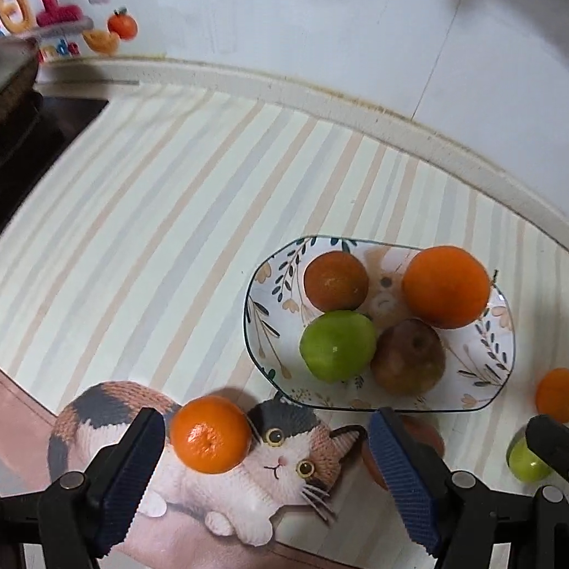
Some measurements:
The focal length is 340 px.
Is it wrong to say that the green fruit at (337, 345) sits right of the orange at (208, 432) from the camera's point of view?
no
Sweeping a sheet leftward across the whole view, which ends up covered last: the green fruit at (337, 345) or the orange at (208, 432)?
the orange
